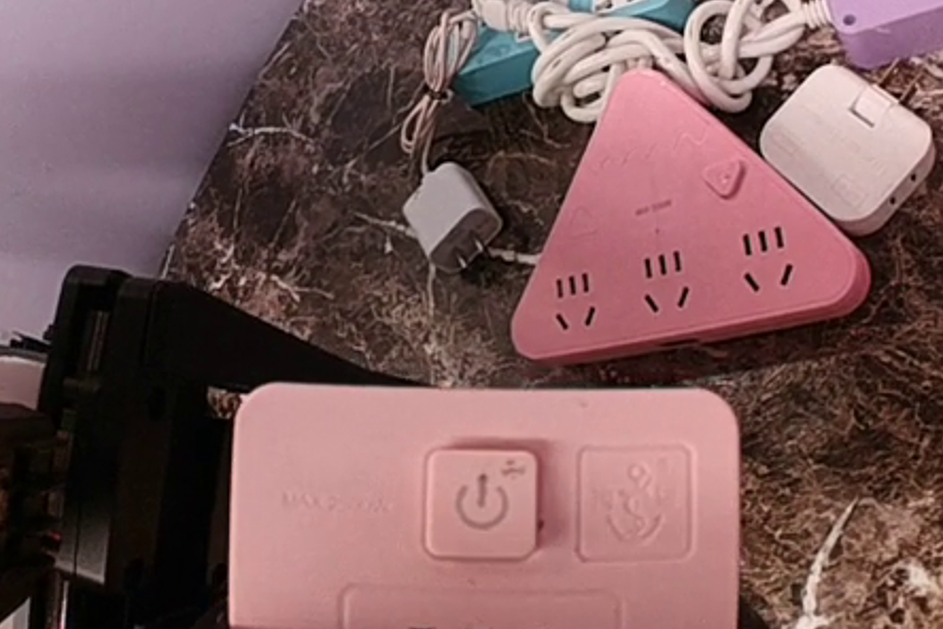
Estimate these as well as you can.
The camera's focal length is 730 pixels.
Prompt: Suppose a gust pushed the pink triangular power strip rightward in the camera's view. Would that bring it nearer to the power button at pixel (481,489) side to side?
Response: No

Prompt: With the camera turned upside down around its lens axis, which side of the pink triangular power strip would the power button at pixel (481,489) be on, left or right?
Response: Right

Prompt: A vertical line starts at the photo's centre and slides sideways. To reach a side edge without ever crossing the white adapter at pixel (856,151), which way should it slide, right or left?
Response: Left

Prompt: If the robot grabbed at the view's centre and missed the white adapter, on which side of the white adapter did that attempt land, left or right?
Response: Left

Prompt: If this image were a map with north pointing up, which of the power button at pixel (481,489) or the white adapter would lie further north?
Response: The white adapter

